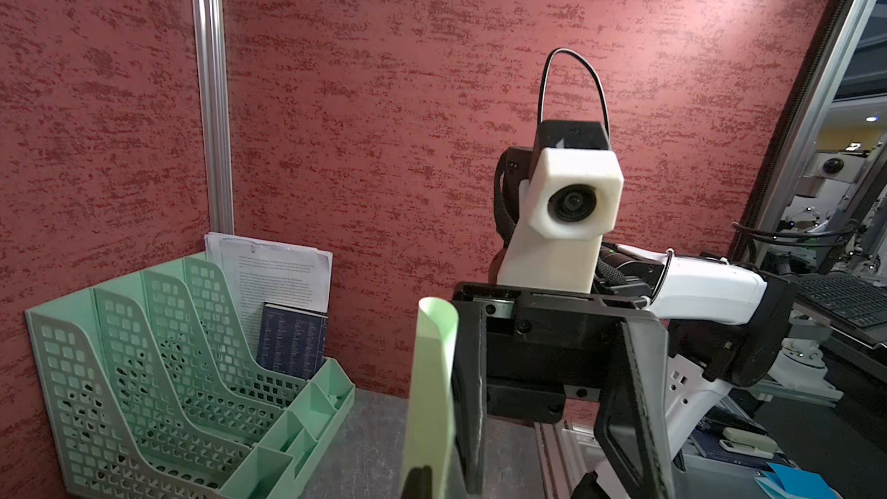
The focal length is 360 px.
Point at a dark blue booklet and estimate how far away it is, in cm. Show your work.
Position in the image: (291, 346)
Endpoints: (285, 374), (298, 309)
Size in pixels = sqrt((298 - 285)**2 + (374 - 309)**2) = 66 px
Actual size ~ 12.7 cm
Depth = focal length * actual size / size in pixels = 360 * 12.7 / 66 = 69.3 cm
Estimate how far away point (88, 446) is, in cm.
50.5
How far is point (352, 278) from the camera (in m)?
0.790
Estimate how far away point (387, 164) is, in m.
0.708
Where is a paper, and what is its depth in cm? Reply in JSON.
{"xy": [272, 272], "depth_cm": 73.0}
